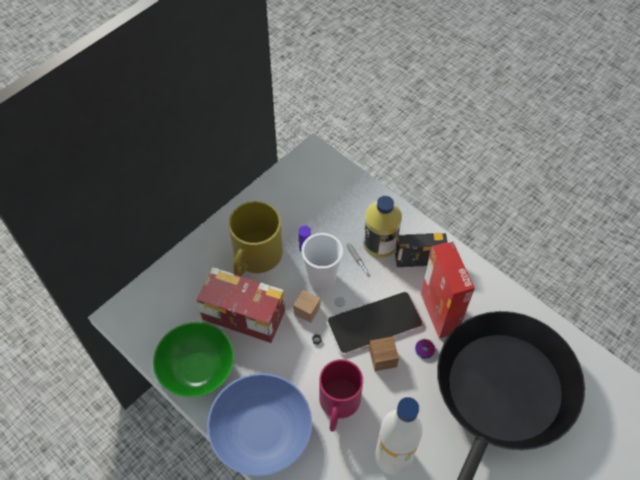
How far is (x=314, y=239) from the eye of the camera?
4.374 feet

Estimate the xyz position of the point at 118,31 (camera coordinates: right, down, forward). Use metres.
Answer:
(-0.307, -0.318, 1.171)

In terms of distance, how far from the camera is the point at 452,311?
1.25 m

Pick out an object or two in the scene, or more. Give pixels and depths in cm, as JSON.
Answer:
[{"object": "box", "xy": [417, 248], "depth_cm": 135.2}, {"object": "block", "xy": [307, 306], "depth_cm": 132.6}]

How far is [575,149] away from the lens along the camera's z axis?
247.0cm

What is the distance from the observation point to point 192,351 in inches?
51.78

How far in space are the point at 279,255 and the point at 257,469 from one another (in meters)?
0.39

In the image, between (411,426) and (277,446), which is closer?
(411,426)

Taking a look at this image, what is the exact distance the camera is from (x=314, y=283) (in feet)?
4.47

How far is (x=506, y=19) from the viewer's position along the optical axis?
2.78 metres

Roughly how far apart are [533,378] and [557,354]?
0.06 metres

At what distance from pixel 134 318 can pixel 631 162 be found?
1.75m

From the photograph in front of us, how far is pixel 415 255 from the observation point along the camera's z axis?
4.504ft

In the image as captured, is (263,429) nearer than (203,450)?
Yes

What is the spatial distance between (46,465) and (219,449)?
937 mm

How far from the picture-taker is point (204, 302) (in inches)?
50.46

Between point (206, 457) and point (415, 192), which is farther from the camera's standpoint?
point (415, 192)

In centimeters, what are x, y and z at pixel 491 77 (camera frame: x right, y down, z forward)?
(58.8, -55.7, 263.2)
